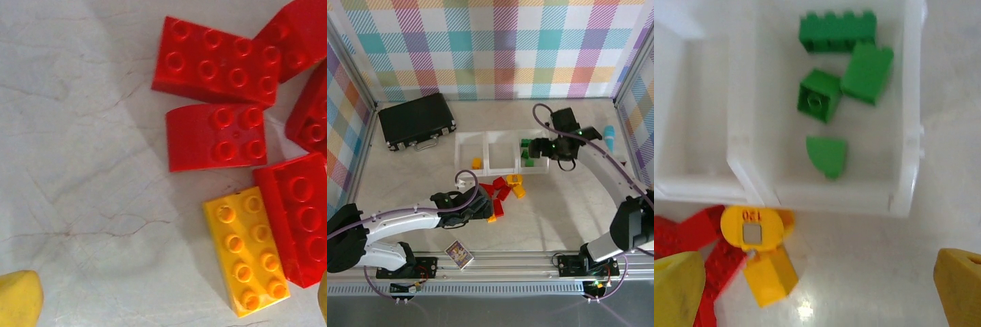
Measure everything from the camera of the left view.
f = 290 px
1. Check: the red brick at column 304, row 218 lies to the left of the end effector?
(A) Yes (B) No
(B)
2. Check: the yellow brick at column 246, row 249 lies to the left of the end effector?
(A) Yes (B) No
(B)
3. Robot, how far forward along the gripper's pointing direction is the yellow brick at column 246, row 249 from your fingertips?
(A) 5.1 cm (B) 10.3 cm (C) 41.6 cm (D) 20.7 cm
(A)
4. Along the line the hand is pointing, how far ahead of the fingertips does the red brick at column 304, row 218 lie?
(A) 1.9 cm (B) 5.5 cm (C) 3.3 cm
(B)
